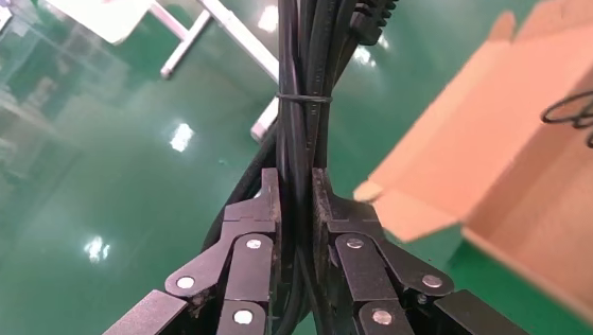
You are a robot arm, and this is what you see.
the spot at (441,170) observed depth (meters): 0.49
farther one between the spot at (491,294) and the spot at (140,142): spot at (140,142)
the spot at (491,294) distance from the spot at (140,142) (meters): 2.10
